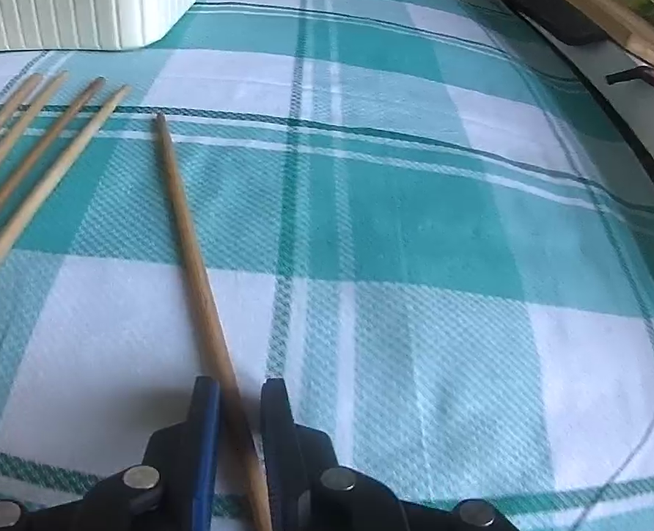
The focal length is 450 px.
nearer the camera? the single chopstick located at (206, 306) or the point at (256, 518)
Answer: the point at (256, 518)
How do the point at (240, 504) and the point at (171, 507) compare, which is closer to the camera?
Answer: the point at (171, 507)
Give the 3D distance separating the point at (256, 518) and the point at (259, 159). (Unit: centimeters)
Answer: 15 centimeters
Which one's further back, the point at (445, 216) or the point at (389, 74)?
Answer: the point at (389, 74)
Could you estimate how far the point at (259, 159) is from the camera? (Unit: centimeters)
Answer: 20 centimeters
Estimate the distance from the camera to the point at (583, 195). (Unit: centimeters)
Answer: 24 centimeters
